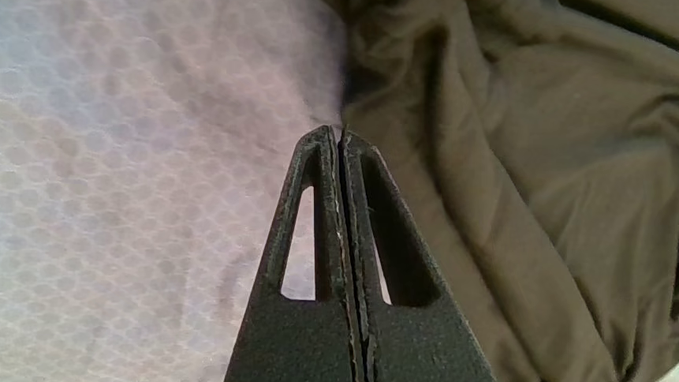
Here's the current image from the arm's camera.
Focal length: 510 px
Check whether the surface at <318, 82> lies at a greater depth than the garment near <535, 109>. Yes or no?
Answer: No
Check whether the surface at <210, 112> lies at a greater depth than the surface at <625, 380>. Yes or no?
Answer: No
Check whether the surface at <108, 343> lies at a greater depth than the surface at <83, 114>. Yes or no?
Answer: Yes
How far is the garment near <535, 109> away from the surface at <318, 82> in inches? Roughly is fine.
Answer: 5 inches
